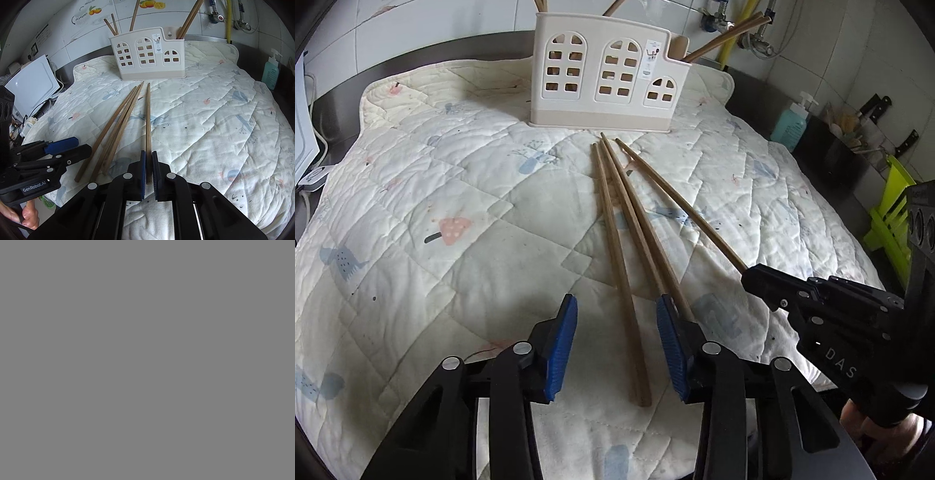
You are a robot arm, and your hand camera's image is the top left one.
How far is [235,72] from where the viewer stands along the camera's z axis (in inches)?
11.03

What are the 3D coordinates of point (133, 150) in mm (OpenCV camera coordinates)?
(-18, 33, 152)

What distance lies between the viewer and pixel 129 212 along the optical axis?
96 mm

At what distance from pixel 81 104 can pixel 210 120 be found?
1.007ft

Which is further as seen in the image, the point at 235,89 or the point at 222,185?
the point at 235,89

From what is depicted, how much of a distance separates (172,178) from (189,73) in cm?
30.3

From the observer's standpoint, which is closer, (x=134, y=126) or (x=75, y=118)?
(x=134, y=126)

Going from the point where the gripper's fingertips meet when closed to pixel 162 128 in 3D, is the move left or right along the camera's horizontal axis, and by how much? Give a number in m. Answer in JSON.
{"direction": "right", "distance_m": 0.022}

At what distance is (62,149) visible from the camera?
0.14 m

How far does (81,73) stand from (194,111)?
552 millimetres

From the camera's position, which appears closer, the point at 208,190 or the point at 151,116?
the point at 208,190

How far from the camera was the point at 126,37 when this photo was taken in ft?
0.71

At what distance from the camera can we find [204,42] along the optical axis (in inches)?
12.17

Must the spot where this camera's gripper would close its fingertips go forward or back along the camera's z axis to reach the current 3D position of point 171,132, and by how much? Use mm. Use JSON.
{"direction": "forward", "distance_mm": 30}

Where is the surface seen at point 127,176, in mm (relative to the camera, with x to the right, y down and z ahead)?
(-14, 38, 77)

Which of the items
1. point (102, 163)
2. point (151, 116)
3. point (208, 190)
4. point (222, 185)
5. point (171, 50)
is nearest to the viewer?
point (208, 190)

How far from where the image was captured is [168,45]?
0.711 ft

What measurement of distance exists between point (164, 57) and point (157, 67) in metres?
0.04

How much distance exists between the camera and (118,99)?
9.78 inches

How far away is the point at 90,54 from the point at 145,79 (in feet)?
1.17

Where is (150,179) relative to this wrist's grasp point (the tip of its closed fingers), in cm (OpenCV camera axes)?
(0.2, 2.1, -1.7)

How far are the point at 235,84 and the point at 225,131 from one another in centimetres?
19.0

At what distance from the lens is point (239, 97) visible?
0.18 metres

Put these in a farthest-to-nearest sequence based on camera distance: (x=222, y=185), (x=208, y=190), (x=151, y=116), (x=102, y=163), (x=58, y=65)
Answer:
1. (x=58, y=65)
2. (x=151, y=116)
3. (x=102, y=163)
4. (x=222, y=185)
5. (x=208, y=190)

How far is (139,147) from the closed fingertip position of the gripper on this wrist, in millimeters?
27

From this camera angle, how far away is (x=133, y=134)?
0.17 m

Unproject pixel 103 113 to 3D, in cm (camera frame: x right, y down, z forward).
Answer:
(-9.1, -2.4, 22.2)
